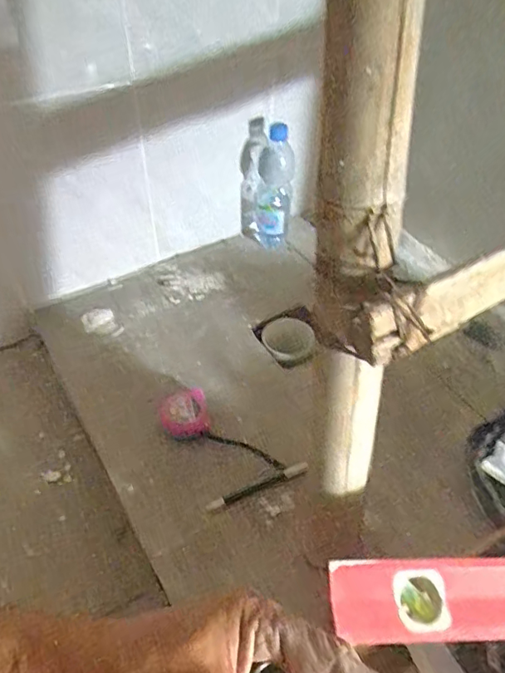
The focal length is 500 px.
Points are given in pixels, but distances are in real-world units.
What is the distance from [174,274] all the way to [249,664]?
776mm

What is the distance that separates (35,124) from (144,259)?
29.9 centimetres

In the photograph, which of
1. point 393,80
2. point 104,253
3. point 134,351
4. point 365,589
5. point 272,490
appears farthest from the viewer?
point 104,253

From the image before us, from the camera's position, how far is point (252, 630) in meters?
0.23

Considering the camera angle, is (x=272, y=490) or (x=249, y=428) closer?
(x=272, y=490)

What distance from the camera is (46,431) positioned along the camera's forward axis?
77.6cm

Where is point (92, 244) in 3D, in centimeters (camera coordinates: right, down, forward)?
(-29.3, -16.8, 91.7)

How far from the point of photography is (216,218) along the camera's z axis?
1015 mm

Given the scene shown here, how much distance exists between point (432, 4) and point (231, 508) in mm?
732

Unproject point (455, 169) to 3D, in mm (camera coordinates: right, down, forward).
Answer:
(368, -303, 905)

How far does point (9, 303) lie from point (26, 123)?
34.0 centimetres

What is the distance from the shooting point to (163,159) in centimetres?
89.4

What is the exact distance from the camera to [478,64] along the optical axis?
787 mm

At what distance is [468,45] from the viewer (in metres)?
0.76

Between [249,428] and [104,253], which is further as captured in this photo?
[104,253]

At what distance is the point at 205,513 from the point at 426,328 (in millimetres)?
382

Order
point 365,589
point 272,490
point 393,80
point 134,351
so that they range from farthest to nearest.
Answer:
1. point 134,351
2. point 272,490
3. point 365,589
4. point 393,80

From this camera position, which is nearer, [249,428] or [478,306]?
[478,306]

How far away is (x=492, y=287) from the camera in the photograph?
41.7 centimetres

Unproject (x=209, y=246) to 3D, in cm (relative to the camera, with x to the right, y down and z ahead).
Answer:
(-8.8, -18.4, 102.3)

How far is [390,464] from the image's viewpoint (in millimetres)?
690

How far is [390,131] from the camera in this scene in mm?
352

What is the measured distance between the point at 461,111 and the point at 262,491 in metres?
0.70
